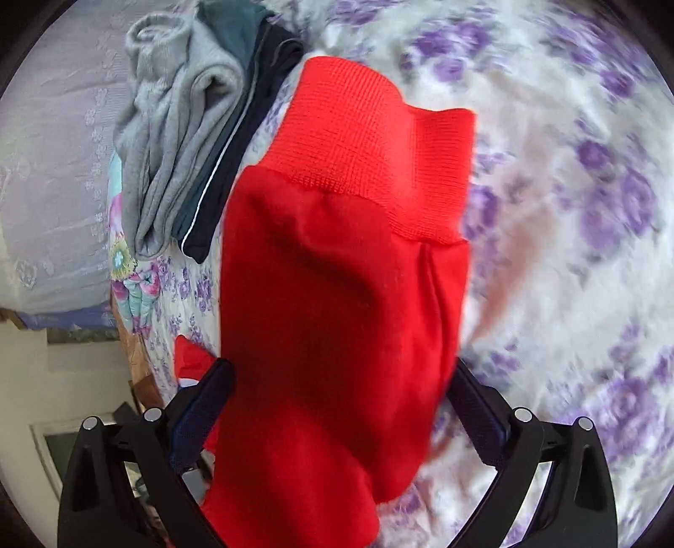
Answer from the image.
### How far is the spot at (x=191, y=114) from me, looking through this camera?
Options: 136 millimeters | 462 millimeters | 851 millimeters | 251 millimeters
136 millimeters

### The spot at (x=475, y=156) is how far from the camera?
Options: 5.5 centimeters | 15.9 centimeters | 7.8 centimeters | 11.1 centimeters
7.8 centimeters

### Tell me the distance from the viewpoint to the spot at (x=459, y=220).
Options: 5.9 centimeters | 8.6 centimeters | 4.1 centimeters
8.6 centimeters

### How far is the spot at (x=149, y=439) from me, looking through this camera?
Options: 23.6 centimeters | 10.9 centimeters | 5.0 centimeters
5.0 centimeters

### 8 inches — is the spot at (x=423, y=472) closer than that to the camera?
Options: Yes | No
Yes

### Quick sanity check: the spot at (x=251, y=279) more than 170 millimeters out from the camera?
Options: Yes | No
No

